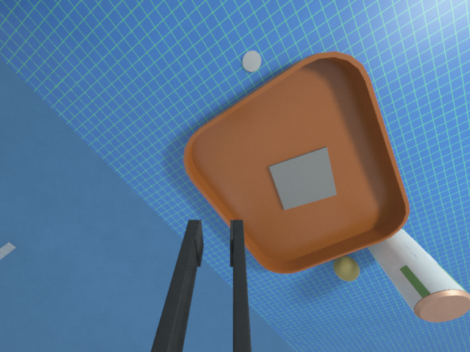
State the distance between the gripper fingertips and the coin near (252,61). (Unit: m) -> 0.212 metres
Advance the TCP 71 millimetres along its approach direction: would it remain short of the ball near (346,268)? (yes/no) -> yes
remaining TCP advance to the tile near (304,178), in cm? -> 17.3 centimetres
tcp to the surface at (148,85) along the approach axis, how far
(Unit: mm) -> 192 millimetres
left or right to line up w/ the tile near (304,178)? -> right
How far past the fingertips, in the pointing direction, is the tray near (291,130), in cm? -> 18.0 centimetres
